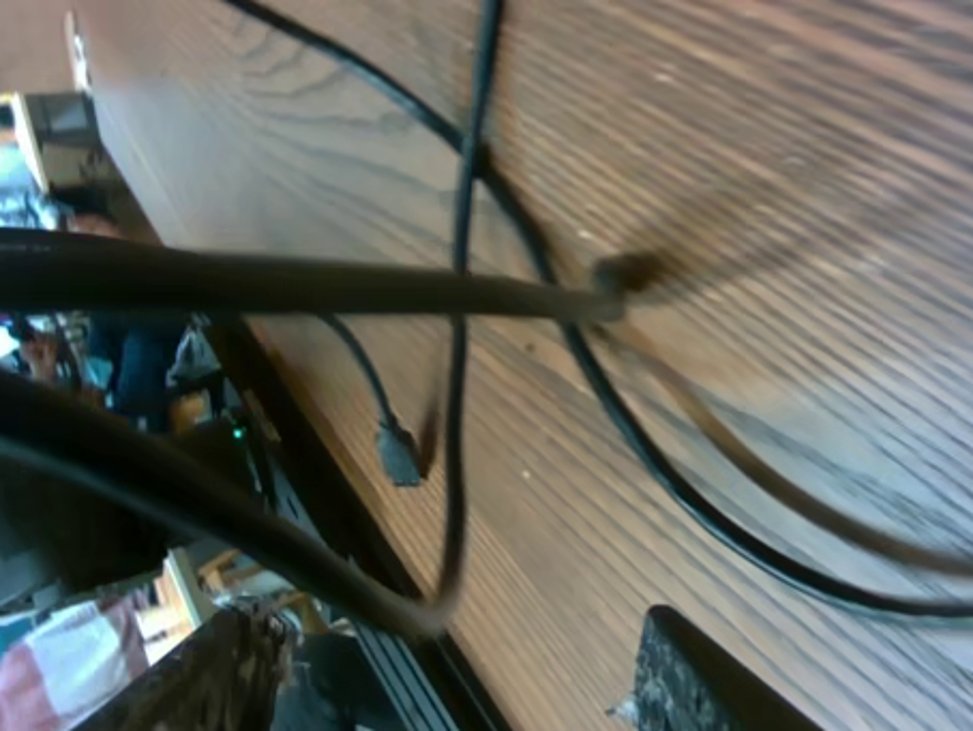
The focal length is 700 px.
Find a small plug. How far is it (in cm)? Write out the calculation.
Pixel: (397, 449)
Edge pixels: (393, 423), (402, 485)
Size in pixels = sqrt((402 - 393)**2 + (485 - 423)**2) = 63 px
Real size ~ 2.6 cm
Depth = focal length * real size / size in pixels = 700 * 2.6 / 63 = 28.9 cm
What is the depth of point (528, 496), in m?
0.22
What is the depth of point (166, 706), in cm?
6.4
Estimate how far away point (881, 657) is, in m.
0.13
